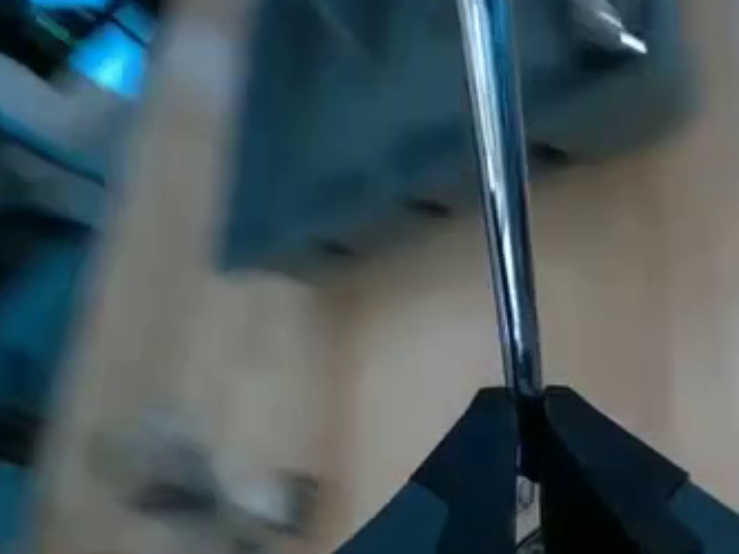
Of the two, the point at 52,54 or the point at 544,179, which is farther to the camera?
the point at 52,54

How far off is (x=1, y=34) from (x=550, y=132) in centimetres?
79.5

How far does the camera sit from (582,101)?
231 mm

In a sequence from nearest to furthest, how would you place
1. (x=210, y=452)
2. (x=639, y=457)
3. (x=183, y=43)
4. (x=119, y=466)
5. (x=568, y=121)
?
1. (x=639, y=457)
2. (x=568, y=121)
3. (x=210, y=452)
4. (x=119, y=466)
5. (x=183, y=43)

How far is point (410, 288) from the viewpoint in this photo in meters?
0.318

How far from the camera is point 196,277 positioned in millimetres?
485

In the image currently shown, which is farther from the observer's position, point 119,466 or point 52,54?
point 52,54

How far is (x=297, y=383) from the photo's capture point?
36.2cm

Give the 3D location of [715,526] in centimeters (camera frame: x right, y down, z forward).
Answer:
(3.1, 2.2, 6.0)

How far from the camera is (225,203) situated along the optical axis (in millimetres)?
379

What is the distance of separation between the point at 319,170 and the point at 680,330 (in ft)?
0.781

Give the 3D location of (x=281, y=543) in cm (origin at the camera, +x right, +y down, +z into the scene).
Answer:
(-3.9, 12.2, 33.0)

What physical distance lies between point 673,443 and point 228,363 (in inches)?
10.79

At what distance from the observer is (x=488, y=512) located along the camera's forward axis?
0.212ft

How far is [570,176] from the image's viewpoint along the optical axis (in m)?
0.268

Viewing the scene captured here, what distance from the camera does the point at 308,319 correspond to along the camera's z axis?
0.371 metres

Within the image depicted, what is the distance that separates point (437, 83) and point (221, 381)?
203 millimetres

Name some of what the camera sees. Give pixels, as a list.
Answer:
- knife [495, 163]
